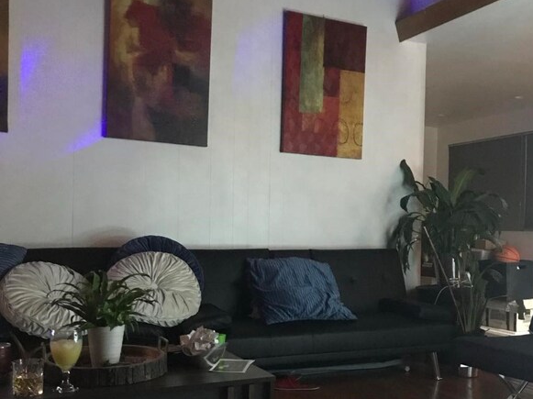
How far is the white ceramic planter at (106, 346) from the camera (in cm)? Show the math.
Edge pixels: (106, 326), (106, 366)
True size ~ 13.9 cm
Apparent size = 366 - 326 = 40 px
Focal length ~ 640 px
Depth = focal length * true size / apparent size = 640 * 13.9 / 40 = 222.4 cm
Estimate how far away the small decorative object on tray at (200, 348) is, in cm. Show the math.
Edge pixels: (180, 348), (226, 348)
True size ~ 17.2 cm
Apparent size = 226 - 180 = 46 px
Depth = focal length * true size / apparent size = 640 * 17.2 / 46 = 239.3 cm
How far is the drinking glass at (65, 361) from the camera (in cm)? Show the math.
Edge pixels: (64, 328), (69, 392)
True size ~ 21.2 cm
Apparent size = sqrt((69 - 64)**2 + (392 - 328)**2) = 64 px
Depth = focal length * true size / apparent size = 640 * 21.2 / 64 = 212.0 cm
